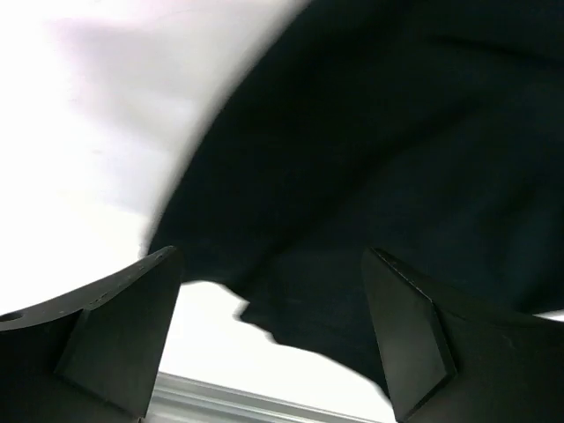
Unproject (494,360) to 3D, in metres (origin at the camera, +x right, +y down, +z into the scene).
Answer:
(0.035, 0.024, 0.057)

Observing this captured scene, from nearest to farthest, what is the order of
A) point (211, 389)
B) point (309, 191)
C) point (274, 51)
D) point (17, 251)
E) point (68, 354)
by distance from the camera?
1. point (68, 354)
2. point (274, 51)
3. point (309, 191)
4. point (17, 251)
5. point (211, 389)

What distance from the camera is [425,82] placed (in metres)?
0.138

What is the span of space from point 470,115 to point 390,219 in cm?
6.1

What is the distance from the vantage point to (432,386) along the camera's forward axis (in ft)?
0.267

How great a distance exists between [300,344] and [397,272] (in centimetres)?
15.5

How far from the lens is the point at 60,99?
0.543 feet

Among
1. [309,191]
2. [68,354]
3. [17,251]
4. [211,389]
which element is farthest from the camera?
[211,389]

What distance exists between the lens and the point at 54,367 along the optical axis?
0.220 ft

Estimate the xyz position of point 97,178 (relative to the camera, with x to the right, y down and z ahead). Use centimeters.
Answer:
(-10.4, -2.1, 19.0)

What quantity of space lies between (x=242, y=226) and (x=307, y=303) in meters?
0.070

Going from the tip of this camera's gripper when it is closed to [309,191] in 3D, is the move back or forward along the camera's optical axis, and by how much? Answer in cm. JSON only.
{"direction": "forward", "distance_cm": 2.6}

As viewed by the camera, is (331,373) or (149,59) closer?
(149,59)

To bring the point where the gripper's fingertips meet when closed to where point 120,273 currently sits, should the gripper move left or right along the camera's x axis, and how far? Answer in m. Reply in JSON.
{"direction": "left", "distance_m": 0.046}

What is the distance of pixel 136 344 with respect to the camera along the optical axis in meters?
0.104

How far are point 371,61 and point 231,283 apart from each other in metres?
0.152

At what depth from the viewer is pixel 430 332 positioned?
8.2 centimetres

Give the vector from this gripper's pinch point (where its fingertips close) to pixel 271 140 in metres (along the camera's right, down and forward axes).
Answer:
(0.000, -0.052, 0.012)

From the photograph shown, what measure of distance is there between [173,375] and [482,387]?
30.7 cm

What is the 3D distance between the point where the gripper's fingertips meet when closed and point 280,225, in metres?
0.043

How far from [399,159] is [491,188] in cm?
4.6

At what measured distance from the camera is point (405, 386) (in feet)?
0.325

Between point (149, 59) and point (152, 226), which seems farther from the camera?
point (152, 226)

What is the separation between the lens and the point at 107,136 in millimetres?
174

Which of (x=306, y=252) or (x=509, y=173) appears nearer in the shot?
(x=509, y=173)

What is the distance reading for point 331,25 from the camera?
129 mm

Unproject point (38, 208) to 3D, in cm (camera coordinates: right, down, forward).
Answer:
(-15.2, -0.5, 21.0)
